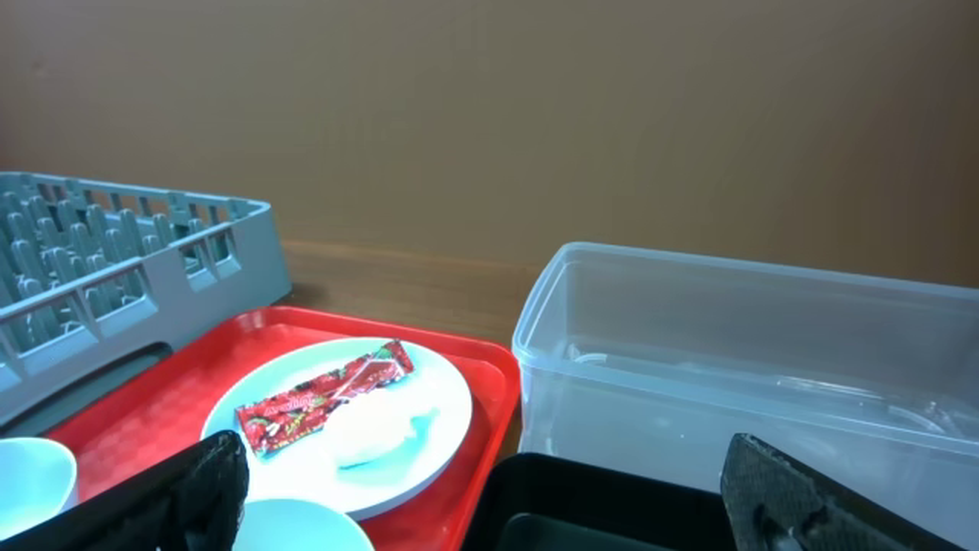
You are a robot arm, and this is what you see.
[INFO] the pale mint-blue plate @ (361, 490) in-plane fingertip correction (m; use signs: + is right and up): [-0.078, -0.180]
[INFO] the pale mint-blue plate @ (361, 490) depth (m): 0.309
[INFO] the red snack wrapper approach depth from the gripper tips (m): 0.212
[INFO] lateral correction for the red snack wrapper (m; use signs: + is right): -0.149
